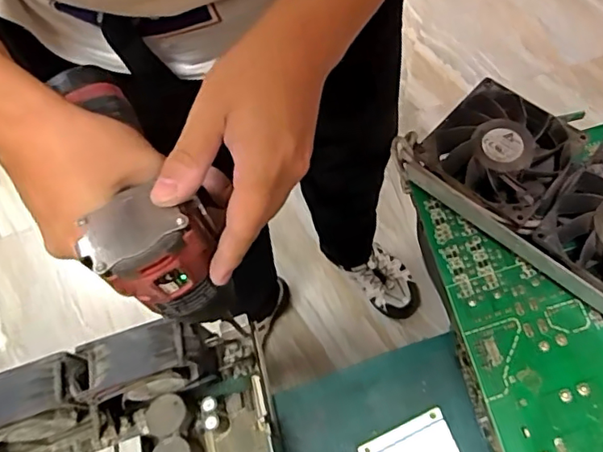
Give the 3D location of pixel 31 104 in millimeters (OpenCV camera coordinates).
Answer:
(-146, -70, 334)

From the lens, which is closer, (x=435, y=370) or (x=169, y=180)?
(x=169, y=180)

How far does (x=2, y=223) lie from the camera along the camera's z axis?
153.6cm

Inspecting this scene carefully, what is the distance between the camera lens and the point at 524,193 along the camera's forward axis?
0.34m

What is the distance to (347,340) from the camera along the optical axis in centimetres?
122.4

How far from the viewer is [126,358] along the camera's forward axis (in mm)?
434

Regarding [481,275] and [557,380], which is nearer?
[557,380]

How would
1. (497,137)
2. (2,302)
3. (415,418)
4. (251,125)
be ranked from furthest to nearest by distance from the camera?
(2,302), (415,418), (497,137), (251,125)

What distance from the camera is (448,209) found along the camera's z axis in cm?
38.3

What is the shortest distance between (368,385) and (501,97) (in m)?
0.26

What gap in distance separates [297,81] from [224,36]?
0.14m

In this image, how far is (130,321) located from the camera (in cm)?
132.5

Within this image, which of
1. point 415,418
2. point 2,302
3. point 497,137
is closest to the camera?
point 497,137

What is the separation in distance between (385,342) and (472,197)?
0.90m

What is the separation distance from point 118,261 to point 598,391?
0.29 meters

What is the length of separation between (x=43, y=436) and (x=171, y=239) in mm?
253

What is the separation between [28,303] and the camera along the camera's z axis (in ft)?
4.67

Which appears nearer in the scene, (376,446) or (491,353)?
(491,353)

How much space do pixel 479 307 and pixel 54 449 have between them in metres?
0.35

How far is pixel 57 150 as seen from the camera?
34.0 centimetres

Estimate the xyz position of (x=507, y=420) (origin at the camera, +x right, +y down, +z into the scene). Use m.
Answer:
(0.127, 0.119, 0.319)

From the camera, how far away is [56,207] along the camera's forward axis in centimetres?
34.9

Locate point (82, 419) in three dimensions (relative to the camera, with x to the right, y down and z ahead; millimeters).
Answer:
(-158, 144, 471)
